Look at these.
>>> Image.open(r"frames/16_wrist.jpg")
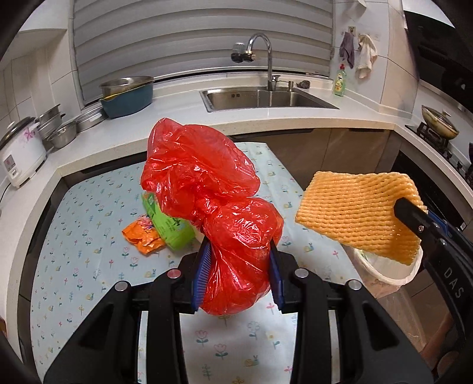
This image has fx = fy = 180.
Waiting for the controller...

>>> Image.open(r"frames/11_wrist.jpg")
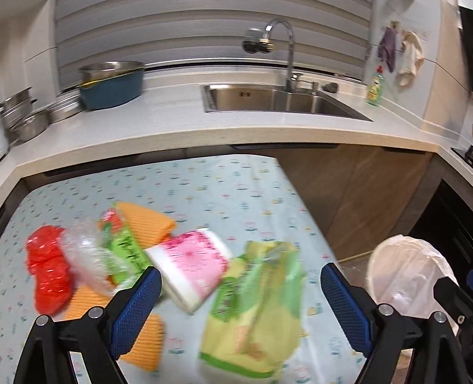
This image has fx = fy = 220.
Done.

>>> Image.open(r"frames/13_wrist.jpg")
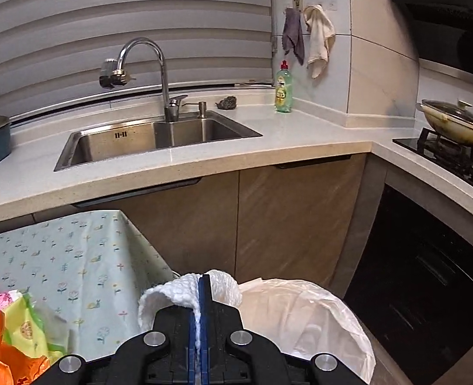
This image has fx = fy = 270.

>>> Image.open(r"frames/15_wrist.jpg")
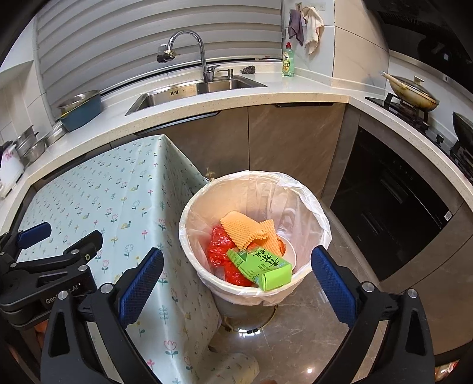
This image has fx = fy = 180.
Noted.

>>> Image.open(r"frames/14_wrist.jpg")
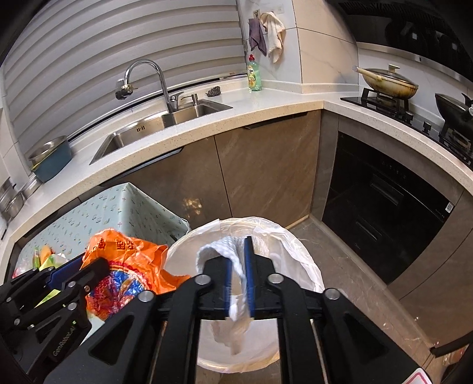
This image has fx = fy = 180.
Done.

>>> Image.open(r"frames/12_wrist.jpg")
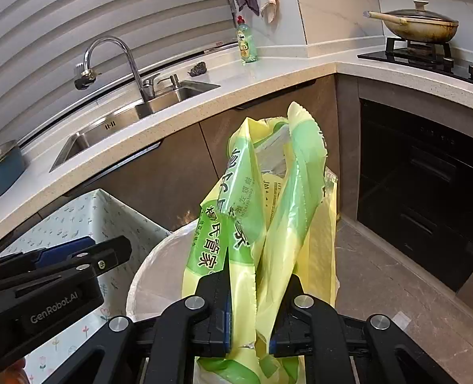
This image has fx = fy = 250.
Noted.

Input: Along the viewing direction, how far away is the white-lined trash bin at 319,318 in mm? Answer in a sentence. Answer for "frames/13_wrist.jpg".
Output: It's about 371 millimeters away.
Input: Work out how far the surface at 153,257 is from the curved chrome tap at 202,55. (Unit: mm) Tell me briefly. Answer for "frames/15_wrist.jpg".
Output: Looks like 1012 millimeters.
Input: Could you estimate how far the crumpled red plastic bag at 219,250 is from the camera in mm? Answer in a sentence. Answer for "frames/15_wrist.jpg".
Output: That's 366 millimeters.
